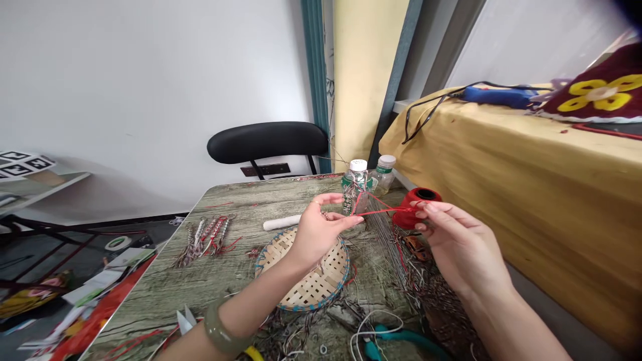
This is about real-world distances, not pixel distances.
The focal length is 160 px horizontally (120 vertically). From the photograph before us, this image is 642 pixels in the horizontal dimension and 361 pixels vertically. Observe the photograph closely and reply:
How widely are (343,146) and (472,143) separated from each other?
329mm

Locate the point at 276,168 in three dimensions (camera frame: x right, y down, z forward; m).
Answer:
(-0.260, -0.099, 0.915)

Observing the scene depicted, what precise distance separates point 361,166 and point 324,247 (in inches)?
7.41

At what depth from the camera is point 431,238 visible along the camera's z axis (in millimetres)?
215

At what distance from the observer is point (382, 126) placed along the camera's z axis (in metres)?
0.460

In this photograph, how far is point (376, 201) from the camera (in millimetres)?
472

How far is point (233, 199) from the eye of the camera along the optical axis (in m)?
0.533

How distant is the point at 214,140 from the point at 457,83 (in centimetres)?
72.9

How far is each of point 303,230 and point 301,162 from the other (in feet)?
2.441

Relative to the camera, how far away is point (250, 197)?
0.534 metres

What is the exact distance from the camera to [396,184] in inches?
21.50

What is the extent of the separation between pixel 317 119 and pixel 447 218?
2.003 ft

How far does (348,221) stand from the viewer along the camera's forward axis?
215mm

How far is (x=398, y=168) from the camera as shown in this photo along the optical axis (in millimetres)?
412

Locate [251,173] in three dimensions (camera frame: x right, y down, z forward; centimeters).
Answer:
(-40.3, -5.8, 91.8)

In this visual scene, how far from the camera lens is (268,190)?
21.98 inches

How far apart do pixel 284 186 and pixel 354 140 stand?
0.313 metres

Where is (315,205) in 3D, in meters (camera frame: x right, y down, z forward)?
(-0.008, 0.047, 0.227)
